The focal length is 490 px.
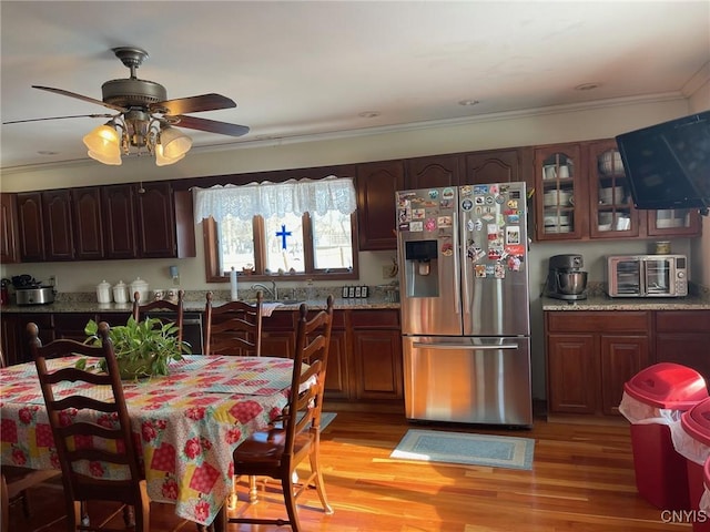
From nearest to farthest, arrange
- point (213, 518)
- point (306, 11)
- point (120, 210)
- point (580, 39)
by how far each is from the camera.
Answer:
point (213, 518)
point (306, 11)
point (580, 39)
point (120, 210)

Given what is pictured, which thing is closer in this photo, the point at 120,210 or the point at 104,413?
the point at 104,413

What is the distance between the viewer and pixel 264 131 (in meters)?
4.21

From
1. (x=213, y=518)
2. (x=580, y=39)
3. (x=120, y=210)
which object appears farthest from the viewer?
(x=120, y=210)

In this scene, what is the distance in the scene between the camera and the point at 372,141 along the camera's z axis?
14.2 ft

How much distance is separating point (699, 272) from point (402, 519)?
2.85m

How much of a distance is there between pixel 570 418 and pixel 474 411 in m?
0.71

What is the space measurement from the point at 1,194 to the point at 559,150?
5.31 meters

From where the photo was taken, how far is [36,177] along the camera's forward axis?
5352mm

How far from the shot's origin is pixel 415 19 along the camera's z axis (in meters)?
2.22

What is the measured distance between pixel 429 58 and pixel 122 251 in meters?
3.53

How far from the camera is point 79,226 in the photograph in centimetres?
485

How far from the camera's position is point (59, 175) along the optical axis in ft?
17.3

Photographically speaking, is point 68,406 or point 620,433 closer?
point 68,406

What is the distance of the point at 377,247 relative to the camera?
13.4 ft

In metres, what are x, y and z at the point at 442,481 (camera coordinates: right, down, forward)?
(0.49, 1.22, 2.75)

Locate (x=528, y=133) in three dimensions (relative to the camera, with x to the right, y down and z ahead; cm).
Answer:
(141, -108, 395)

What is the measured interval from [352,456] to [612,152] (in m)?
2.86

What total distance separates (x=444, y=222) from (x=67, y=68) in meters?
2.45

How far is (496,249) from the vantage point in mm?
3346

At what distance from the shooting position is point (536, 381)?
3984 mm

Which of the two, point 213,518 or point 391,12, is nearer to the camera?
point 213,518

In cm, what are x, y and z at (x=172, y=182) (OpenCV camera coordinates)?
(-171, -79, 456)
